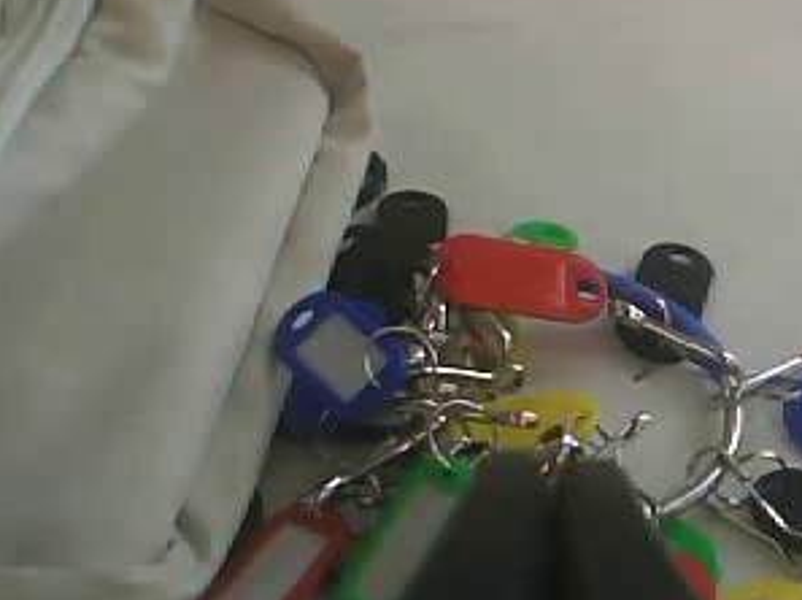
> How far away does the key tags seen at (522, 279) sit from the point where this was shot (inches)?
13.7in
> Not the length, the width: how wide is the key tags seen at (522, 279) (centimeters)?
2.1cm
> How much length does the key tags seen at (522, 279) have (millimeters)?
46mm
